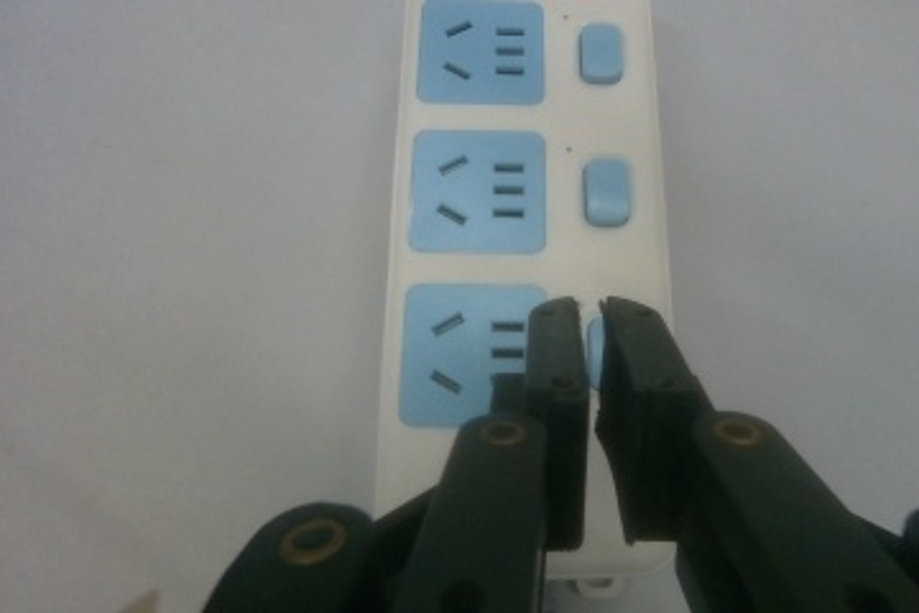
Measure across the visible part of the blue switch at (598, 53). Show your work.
Actual size ≈ 1.1 cm
Endpoints: (580, 53), (621, 53)
Size in the image = 621 − 580 = 41 px
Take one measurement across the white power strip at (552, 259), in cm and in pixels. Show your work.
Actual size ≈ 6.9 cm
Endpoints: (391, 251), (666, 266)
Size in the image = √((666 − 391)² + (266 − 251)²) = 275 px
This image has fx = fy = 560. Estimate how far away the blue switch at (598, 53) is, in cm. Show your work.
Distance = focal length × actual size / size in the image = 560 × 1.1 / 41 = 15.0 cm
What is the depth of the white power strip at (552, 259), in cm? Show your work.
Distance = focal length × actual size / size in the image = 560 × 6.9 / 275 = 14.1 cm
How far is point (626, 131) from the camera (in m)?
0.148
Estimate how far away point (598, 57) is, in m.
0.151
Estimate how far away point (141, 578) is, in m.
0.141
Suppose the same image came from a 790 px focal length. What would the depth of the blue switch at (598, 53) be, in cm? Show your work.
Distance = focal length × actual size / size in the image = 790 × 1.1 / 41 = 21.2 cm
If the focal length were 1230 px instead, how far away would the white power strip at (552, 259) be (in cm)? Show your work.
Distance = focal length × actual size / size in the image = 1230 × 6.9 / 275 = 30.9 cm
